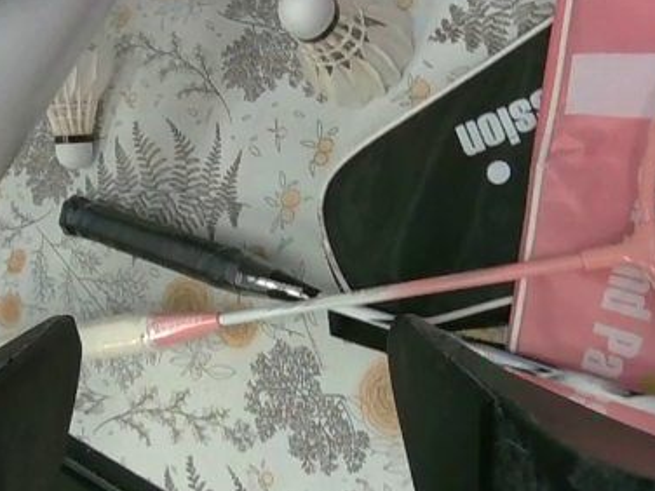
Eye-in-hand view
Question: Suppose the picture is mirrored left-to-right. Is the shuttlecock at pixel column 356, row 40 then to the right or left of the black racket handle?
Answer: left

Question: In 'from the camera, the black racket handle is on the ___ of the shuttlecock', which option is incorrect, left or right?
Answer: right

